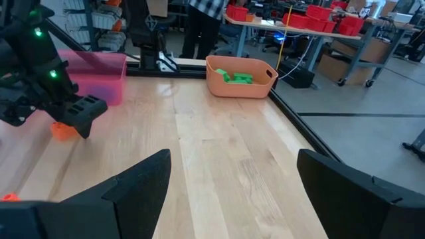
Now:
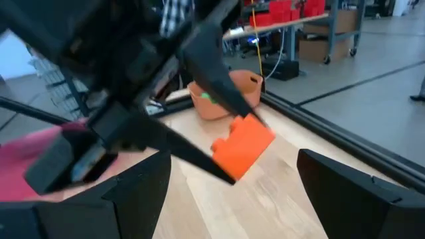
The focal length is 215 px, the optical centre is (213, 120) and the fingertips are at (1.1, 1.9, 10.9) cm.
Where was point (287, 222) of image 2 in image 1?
[256, 201]
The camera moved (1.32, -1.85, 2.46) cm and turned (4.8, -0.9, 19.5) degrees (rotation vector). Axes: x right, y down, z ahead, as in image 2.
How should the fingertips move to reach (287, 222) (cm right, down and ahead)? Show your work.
Match in image 1: (256, 201)
Lens distortion: small
Without the rotation = (256, 201) rotated by (-4.8, 0.9, -19.5) degrees = (290, 202)
Disparity in y = 202 - 222 = -20 px
Pixels from centre = 202 - 120 = 82 px
Depth = (focal length · move down - pixels from centre · move ahead) / disparity = (215 · (-1.85) - 82 · 2.46) / (-20) = (-397.75 - 201.72) / (-20) = -599.47 / (-20) = 30.0 cm
Right of the camera = (x - centre x) · depth / focal length = (287 - 213) · 30.0 / 215 = 10.3 cm
Down from the camera = (y - centre y) · depth / focal length = (222 - 120) · 30.0 / 215 = 14.2 cm
From the fingertips = (right, down, depth) - fingertips = (10.3, 14.2, 30.0) - (1.1, 1.9, 10.9) = (9.2, 12.3, 19.1) cm
Between the fingers? no
